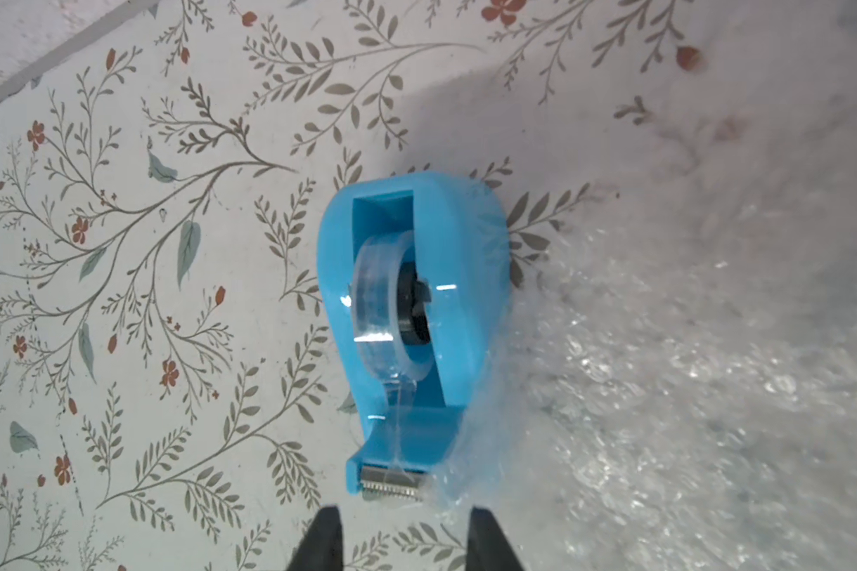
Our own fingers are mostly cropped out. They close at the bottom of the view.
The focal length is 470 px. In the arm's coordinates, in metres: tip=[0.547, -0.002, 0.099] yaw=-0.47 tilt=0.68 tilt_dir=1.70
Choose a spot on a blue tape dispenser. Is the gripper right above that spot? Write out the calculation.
Blue tape dispenser: at (411, 258)
Spot straight below the gripper: (497, 445)
Offset right in the picture ≈ -0.017 m
Offset up in the picture ≈ 0.058 m
Picture right, in the arm's axes = (cos(yaw), sin(yaw)) = (cos(-0.47), sin(-0.47)) = (0.892, -0.453)
Picture up, in the arm's axes = (-sin(yaw), cos(yaw)) = (0.453, 0.892)
Move = offset right × picture right + offset up × picture up = -0.017 × (0.892, -0.453) + 0.058 × (0.453, 0.892) = (0.011, 0.059) m
Target = tip + move = (0.547, -0.002) + (0.011, 0.059) = (0.558, 0.057) m
Distance to move = √(0.011² + 0.059²) = 0.060 m
Lined up (within 0.02 m)? 0.060 ≥ 0.02, so no
